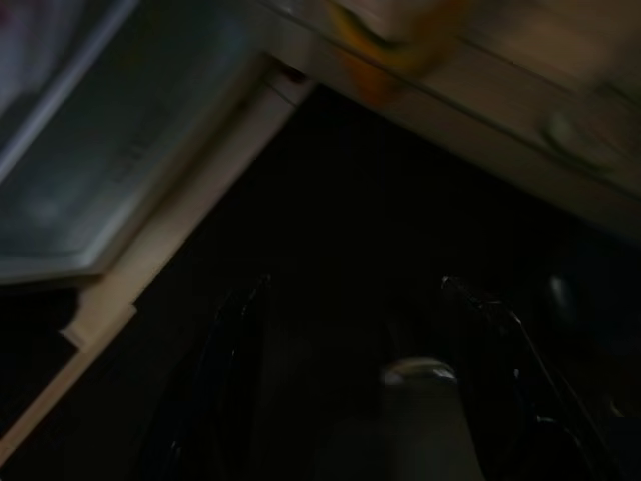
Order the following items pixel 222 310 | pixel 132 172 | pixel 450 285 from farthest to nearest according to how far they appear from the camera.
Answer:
pixel 132 172 > pixel 450 285 > pixel 222 310

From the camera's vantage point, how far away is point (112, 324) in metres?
0.659

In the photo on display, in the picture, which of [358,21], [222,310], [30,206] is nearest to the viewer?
[222,310]

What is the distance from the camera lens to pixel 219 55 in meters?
0.552

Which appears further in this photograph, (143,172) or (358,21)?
(143,172)

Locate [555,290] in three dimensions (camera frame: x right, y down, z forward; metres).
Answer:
(0.334, 0.071, 0.584)

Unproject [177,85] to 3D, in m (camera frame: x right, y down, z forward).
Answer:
(-0.184, -0.197, 0.518)

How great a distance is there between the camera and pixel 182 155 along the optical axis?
0.596m

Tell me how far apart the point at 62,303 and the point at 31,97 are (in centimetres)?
40.1

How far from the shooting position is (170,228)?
2.145 ft

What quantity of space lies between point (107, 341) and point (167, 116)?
37.6 cm

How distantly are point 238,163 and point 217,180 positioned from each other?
4.3 centimetres

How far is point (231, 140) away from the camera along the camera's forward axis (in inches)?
25.58

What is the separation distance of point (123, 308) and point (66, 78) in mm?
390

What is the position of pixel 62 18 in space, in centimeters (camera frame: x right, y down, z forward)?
(-23.4, -20.0, 36.7)

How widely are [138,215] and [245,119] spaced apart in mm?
221

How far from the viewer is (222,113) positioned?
0.606 metres

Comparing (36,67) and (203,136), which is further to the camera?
(203,136)

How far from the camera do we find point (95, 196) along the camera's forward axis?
21.02 inches

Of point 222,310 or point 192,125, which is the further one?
point 192,125

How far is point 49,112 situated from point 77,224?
0.208m

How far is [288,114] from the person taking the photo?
0.644m

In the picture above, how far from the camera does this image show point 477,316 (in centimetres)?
8.7
